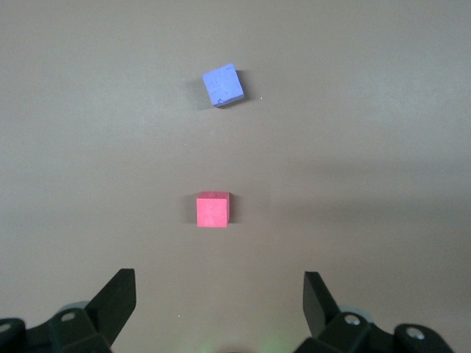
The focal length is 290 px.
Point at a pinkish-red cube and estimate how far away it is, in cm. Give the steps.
Pixel: (212, 209)
Opposite edges: (213, 191), (213, 227)
Apparent size = 227 - 191 = 36 px
Real size ≈ 7.4 cm
Distance from the camera = focal length · real size / apparent size = 290 · 7.4 / 36 = 59.6 cm
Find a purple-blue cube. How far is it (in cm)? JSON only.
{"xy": [223, 84], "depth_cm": 51.9}
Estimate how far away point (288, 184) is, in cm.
60.6
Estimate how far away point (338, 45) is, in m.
0.553
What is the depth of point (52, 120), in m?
0.604
